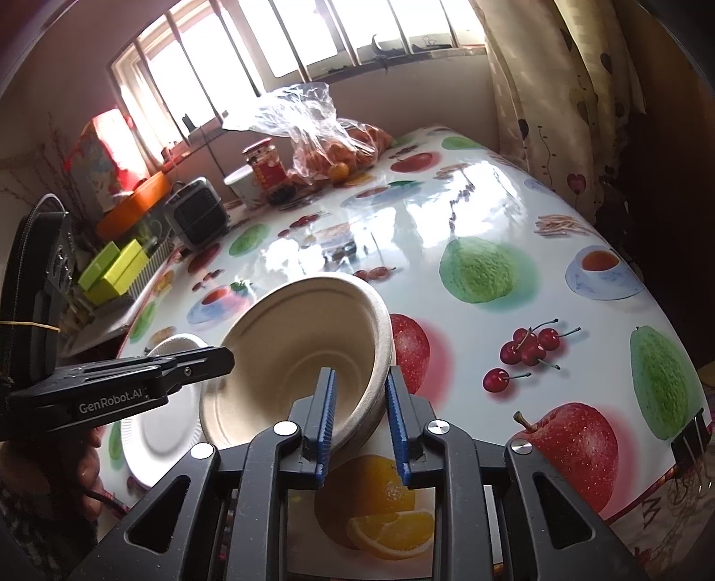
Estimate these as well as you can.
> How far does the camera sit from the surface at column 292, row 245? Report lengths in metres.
0.372 metres
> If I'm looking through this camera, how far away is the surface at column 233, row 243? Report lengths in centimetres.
46.5 centimetres
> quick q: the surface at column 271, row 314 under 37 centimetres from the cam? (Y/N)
Y
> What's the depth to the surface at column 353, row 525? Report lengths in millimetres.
128 millimetres
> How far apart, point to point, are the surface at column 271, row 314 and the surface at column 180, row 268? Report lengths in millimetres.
444 millimetres
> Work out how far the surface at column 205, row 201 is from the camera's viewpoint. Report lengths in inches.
18.8 inches
